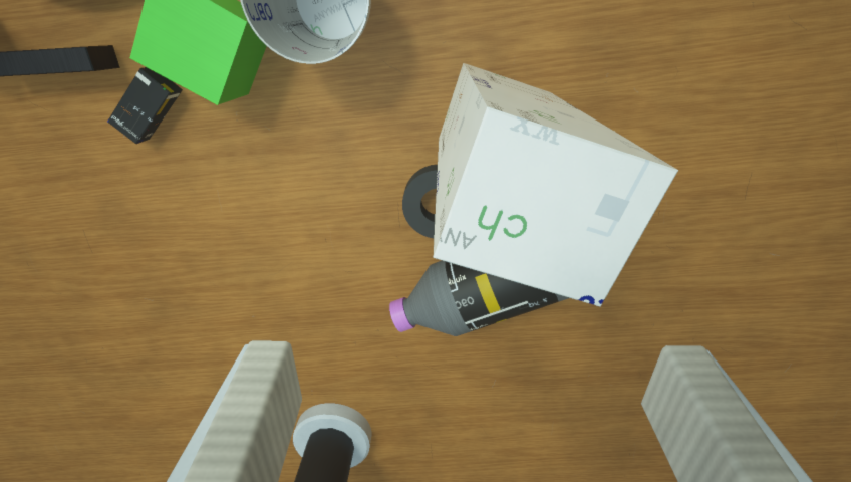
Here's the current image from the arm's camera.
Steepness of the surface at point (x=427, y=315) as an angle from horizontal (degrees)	37
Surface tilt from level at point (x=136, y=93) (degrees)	0
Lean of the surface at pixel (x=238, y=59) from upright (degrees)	1
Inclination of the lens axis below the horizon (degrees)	65
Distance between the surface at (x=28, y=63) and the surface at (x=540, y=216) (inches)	16.0
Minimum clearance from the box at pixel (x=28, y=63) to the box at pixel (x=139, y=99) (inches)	0.8
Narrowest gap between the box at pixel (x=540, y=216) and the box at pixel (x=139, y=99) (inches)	8.6
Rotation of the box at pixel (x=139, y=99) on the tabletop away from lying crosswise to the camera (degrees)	47
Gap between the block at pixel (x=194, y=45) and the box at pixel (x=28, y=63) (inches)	1.9
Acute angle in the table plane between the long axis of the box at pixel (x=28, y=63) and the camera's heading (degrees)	82
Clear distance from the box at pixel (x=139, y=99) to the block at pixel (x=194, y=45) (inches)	0.8
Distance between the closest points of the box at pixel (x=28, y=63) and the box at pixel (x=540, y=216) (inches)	10.6
